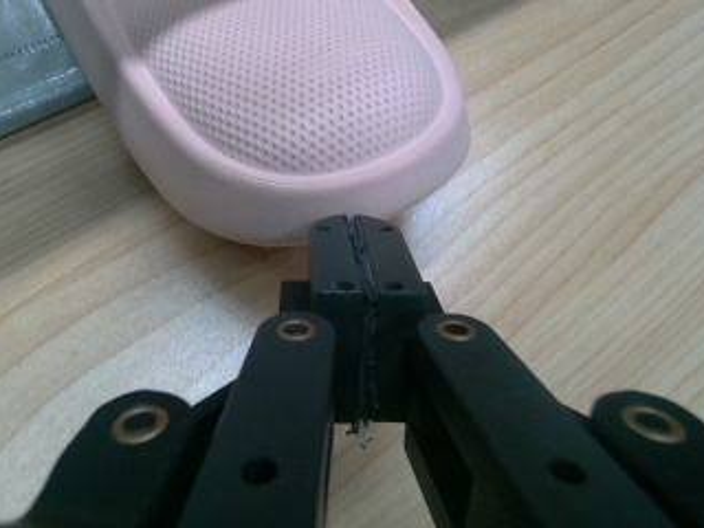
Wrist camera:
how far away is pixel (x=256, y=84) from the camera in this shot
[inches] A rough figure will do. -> Its depth is about 4 in.
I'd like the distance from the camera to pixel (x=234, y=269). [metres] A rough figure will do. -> 0.14 m from the camera.
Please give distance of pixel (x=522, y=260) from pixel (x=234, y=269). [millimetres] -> Looks like 90 mm.
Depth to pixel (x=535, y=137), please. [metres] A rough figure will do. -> 0.18 m, roughly.
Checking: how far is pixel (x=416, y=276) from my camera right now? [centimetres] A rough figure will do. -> 9 cm.
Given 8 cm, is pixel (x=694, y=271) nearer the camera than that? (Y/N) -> N.
